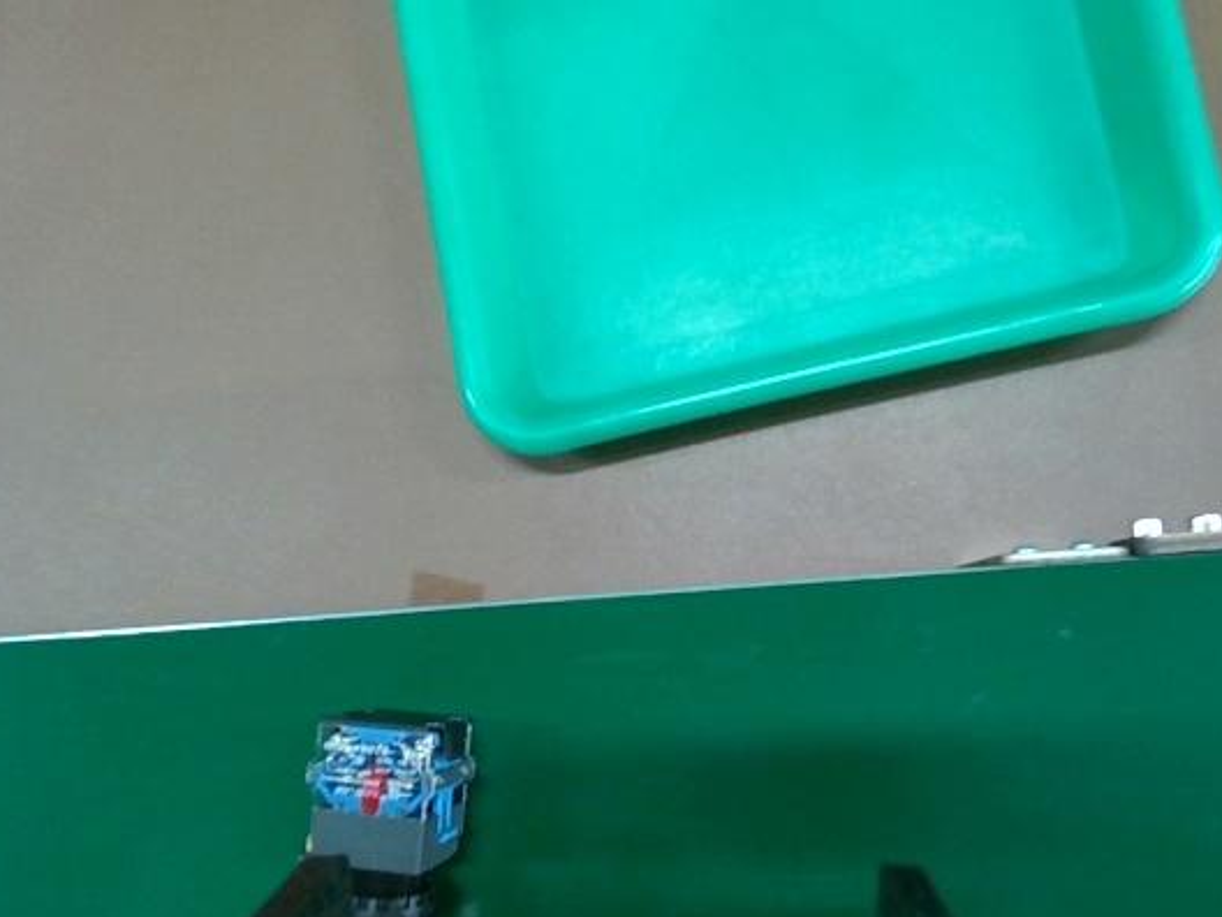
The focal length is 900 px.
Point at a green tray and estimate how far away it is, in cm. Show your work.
Location: (709, 207)
Edge pixels: (436, 233), (1199, 105)
Span in pixels = sqrt((1199 - 436)^2 + (233 - 105)^2) = 774 px
Physical span ≈ 25.1 cm
Depth = focal length * physical span / span in pixels = 900 * 25.1 / 774 = 29.2 cm
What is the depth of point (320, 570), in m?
0.348
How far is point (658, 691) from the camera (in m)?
0.250
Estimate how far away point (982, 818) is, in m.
0.235
